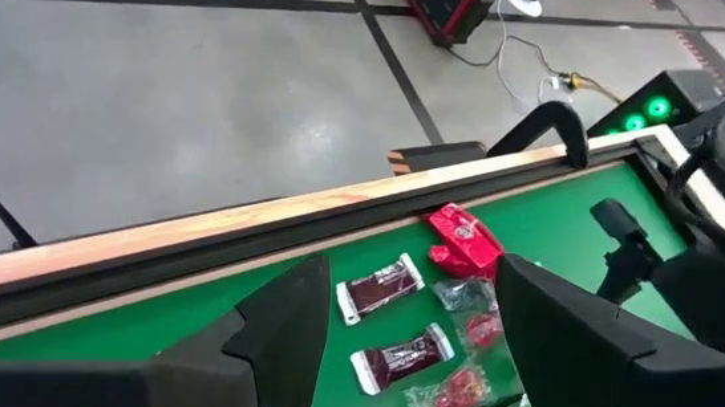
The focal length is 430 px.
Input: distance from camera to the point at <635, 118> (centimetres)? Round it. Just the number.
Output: 192
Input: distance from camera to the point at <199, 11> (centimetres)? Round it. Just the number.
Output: 164
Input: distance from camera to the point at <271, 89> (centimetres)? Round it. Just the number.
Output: 157
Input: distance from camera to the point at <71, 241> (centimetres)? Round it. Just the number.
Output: 28
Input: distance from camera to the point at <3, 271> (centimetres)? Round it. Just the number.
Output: 26
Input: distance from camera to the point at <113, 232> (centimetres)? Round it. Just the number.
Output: 29
